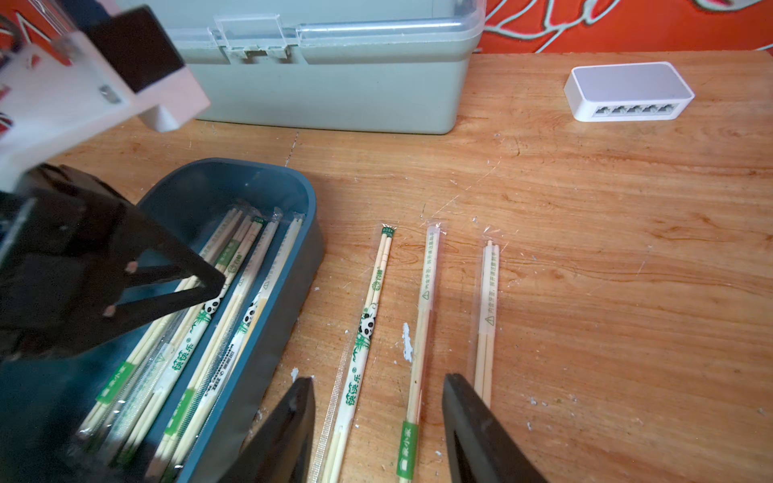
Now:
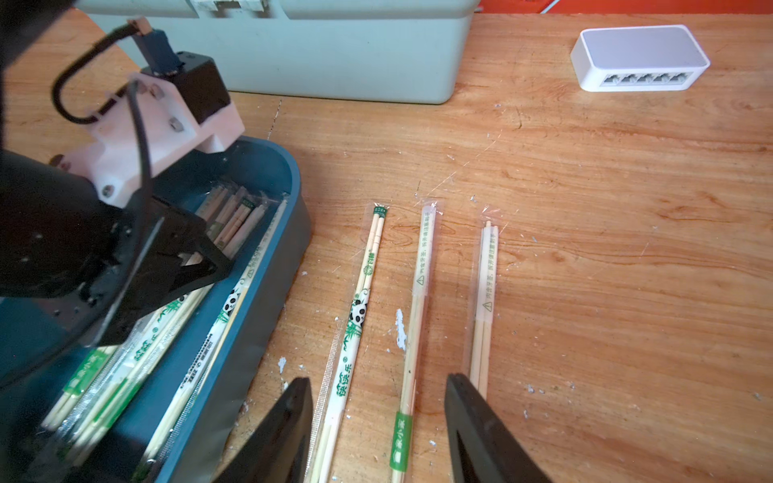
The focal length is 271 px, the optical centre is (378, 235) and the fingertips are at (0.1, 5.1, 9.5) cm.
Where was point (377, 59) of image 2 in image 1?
[385, 96]
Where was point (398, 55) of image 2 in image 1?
[404, 92]
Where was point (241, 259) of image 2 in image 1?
[261, 273]
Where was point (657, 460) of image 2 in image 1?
[662, 474]
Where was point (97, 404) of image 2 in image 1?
[132, 412]
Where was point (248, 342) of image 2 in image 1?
[264, 351]
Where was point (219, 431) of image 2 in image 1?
[234, 436]
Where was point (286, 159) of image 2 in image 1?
[303, 184]
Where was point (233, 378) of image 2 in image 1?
[249, 386]
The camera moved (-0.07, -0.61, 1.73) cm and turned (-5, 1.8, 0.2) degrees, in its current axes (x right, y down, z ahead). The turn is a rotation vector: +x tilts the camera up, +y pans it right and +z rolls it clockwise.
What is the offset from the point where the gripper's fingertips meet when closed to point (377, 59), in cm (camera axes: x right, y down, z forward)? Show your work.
Same point in image 1: (385, 96)
Lens distortion: small
With the camera's turn undone = (385, 96) rotated by (5, -1.8, -0.2) degrees = (376, 65)
Shift in y = 65 - 59 = 6 px, too small to triangulate
Estimated depth ≈ 26.2 cm
Right of the camera ≈ -0.1 cm
Down from the camera ≈ -15.9 cm
From the fingertips = (right, down, depth) - fingertips = (-0.1, -15.9, 26.2) - (0.1, 5.1, 9.5) = (-0.2, -21.0, 16.7) cm
Would closing now pinch that exact spot? no
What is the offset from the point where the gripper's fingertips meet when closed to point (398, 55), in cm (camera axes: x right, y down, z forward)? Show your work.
Same point in image 1: (404, 92)
Lens distortion: small
With the camera's turn undone = (404, 92) rotated by (5, -1.8, -0.2) degrees = (396, 61)
Shift in y = 61 - 55 = 6 px, too small to triangulate
Estimated depth ≈ 25.5 cm
Right of the camera ≈ 1.9 cm
Down from the camera ≈ -15.8 cm
From the fingertips = (right, down, depth) - fingertips = (1.9, -15.8, 25.5) - (0.1, 5.1, 9.5) = (1.8, -20.9, 16.0) cm
Would closing now pinch that exact spot? no
